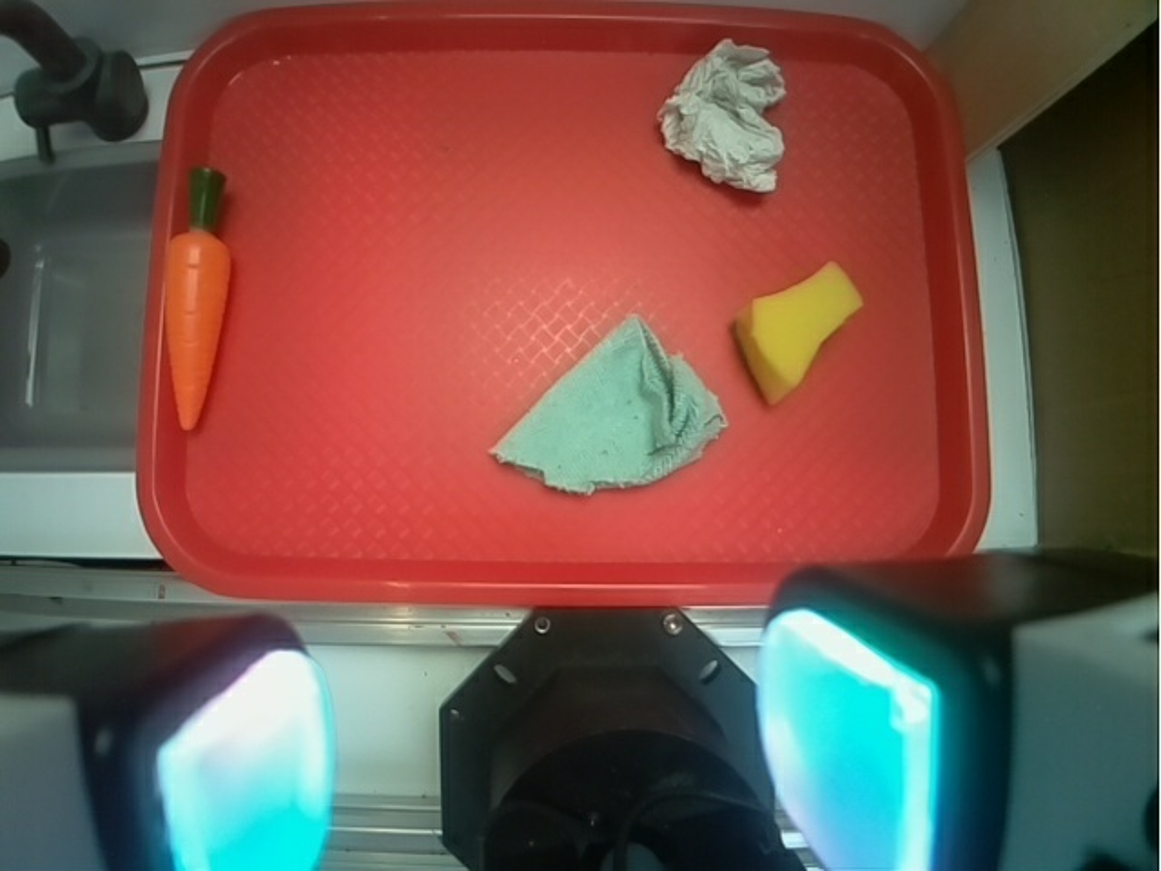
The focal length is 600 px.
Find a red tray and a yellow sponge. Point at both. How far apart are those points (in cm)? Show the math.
Red tray: at (546, 572), depth ~ 28.1 cm
Yellow sponge: at (795, 332), depth ~ 26.8 cm
Difference across the image ~ 15.8 cm
Depth difference = 28.1 - 26.8 = 1.3 cm
Distance = sqrt(difference across the image**2 + depth difference**2) = sqrt(15.8**2 + 1.3**2) = 15.9 cm
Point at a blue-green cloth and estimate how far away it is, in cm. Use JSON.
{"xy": [617, 414], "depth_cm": 28.4}
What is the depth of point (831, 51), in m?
0.305
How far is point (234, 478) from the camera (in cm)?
29.3
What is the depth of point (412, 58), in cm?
31.1
